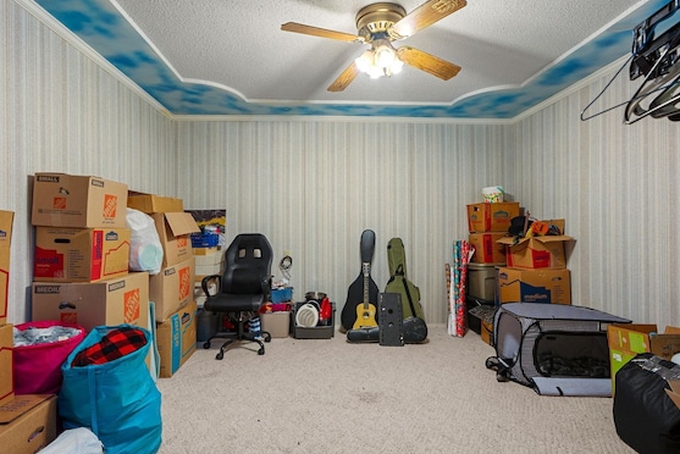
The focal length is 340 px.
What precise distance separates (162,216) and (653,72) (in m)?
2.92

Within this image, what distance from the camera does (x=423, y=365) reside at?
108 inches

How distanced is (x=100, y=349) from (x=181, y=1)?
1950 millimetres

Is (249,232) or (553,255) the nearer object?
(553,255)

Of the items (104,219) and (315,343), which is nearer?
(104,219)

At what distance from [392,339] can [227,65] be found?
2820 millimetres

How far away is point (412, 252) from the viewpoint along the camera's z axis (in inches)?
157

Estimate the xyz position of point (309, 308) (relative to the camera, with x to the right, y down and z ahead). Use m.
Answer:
(-0.32, 0.84, 3.45)

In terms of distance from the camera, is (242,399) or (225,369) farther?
(225,369)

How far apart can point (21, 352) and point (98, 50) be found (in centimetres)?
213

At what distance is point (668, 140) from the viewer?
237 cm

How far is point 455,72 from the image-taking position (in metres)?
2.31

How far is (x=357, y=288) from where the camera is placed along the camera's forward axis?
3700 millimetres

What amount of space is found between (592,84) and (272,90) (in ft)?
9.18

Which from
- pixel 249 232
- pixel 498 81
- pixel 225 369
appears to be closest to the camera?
pixel 225 369

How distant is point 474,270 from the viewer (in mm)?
3655

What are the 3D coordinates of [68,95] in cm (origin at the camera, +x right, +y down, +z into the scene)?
(-180, -87, 224)

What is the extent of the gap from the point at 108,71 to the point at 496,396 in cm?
372

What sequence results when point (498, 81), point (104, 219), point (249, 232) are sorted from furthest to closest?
point (249, 232), point (498, 81), point (104, 219)

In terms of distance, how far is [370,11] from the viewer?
2025 millimetres

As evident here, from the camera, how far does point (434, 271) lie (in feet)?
13.0

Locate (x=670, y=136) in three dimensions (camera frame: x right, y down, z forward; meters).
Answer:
(2.22, -0.61, 2.35)

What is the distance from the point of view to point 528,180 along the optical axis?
381 centimetres
